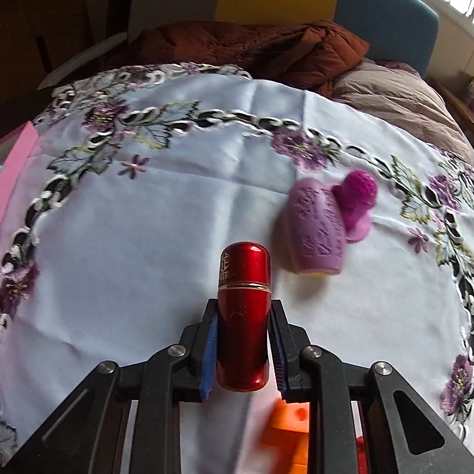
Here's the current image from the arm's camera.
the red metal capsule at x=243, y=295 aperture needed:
2.2 cm
